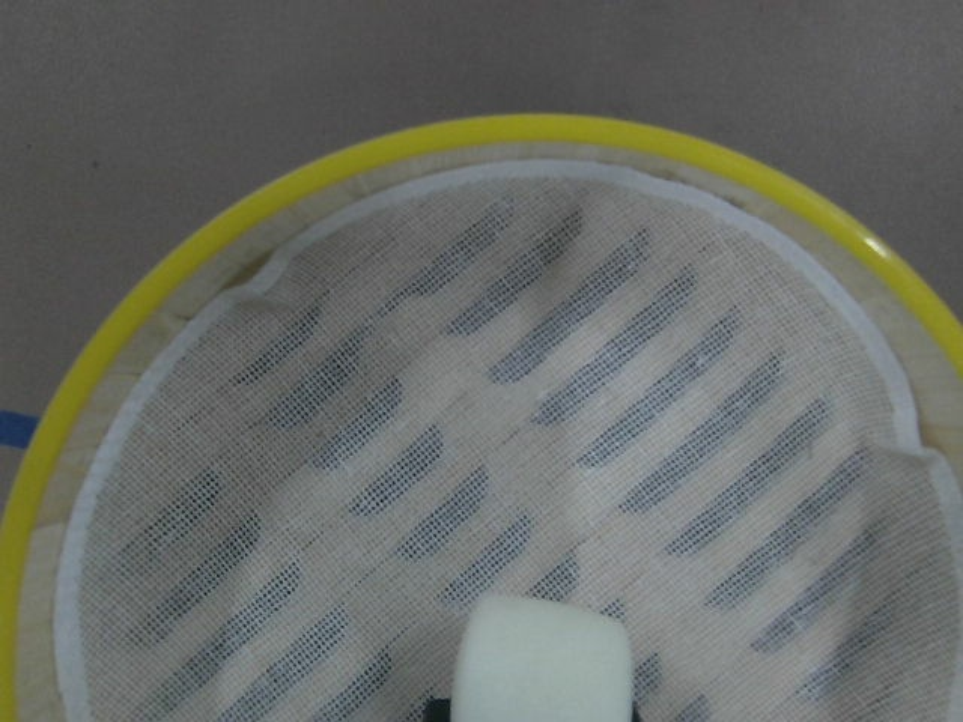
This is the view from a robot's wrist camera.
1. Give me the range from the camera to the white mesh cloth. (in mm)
176 mm or so.
